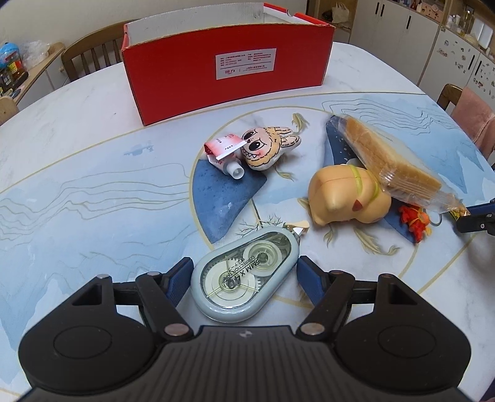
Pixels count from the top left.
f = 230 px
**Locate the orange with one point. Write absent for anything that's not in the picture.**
absent

**At which pixel can you see the small red-white tube, and how far away, in centimetres? Write absent for anything that's not in the picture.**
(224,153), 19.9 cm

